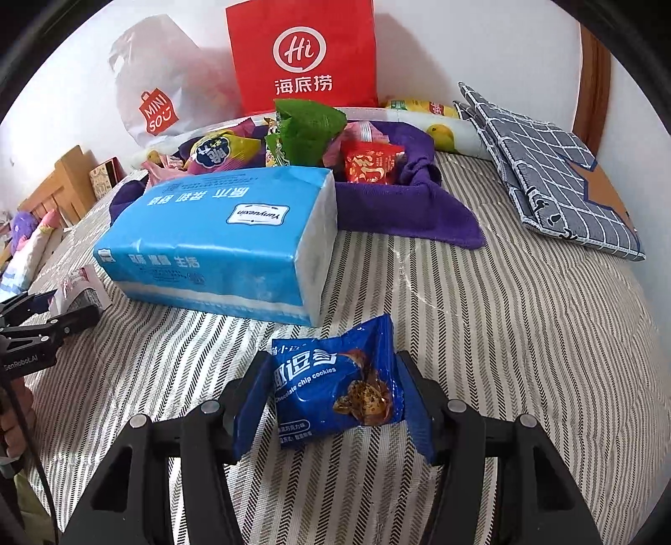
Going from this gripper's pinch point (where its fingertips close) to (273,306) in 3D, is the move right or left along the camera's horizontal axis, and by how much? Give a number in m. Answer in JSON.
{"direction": "left", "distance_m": 0.030}

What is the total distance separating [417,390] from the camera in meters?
0.083

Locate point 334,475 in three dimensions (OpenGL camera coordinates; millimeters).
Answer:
(1, -79, -90)

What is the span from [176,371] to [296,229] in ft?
0.341

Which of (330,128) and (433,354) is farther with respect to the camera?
(330,128)

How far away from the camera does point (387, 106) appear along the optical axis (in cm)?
33.4

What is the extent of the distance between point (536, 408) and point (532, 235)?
170 mm

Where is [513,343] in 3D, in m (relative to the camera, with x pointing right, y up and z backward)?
(0.108, -0.031, -0.124)

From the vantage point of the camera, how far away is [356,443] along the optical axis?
0.099 metres

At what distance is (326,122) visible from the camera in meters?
0.174

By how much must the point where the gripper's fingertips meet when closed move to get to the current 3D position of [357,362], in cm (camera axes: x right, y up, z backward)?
(1.0, 0.6, 2.3)

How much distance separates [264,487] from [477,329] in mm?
139

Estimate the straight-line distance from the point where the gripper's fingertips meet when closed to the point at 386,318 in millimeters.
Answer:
36

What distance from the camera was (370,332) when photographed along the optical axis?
11.6 centimetres

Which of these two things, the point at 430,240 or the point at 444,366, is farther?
the point at 430,240

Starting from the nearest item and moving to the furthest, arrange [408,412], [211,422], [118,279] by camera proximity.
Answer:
[211,422], [408,412], [118,279]

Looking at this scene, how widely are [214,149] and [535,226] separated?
32.2cm

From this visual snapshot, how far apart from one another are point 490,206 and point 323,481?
0.881 ft

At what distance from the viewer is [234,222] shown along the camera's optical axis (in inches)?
4.26

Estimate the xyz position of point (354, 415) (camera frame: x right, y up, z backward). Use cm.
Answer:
(1.0, -5.2, -10.1)

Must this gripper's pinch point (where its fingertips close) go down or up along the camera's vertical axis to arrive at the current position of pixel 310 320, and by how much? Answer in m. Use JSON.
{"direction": "up", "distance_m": 0.022}

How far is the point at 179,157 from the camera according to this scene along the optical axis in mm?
294

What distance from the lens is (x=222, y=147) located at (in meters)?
0.222

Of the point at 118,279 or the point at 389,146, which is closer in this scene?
the point at 118,279

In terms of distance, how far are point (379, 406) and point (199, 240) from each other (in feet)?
0.351

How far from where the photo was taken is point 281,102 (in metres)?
0.149

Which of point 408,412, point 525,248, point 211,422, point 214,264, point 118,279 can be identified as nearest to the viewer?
point 211,422
